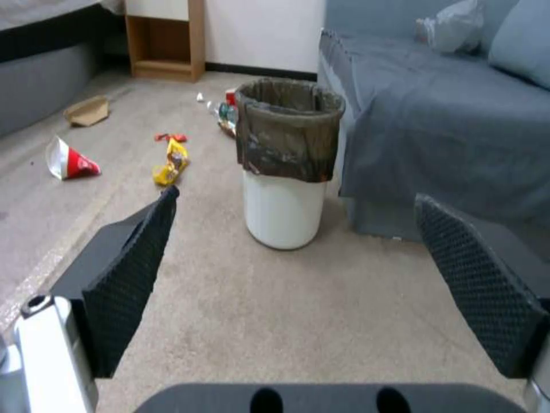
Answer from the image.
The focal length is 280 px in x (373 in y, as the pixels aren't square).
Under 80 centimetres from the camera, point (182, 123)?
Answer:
No.
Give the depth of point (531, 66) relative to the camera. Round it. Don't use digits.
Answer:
Eighty-one centimetres.
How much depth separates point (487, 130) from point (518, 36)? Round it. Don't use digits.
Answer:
Thirty centimetres.
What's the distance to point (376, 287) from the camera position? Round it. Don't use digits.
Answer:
Sixty centimetres.
